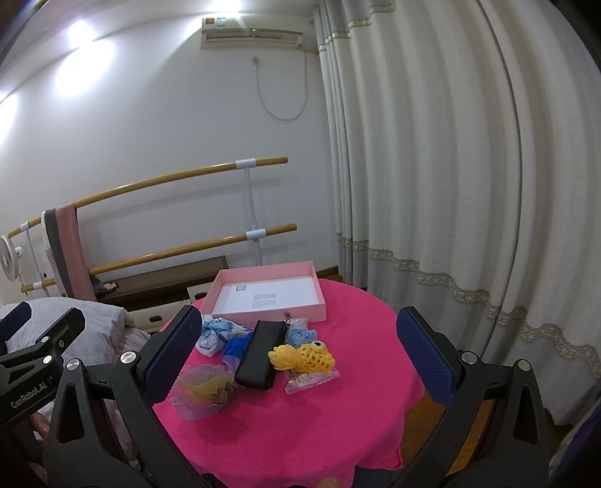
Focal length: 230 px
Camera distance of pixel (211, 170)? 136.0 centimetres
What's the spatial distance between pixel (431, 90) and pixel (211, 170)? 134.7 centimetres
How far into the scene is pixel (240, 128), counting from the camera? 158.2 centimetres
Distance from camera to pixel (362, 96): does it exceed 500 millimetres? Yep
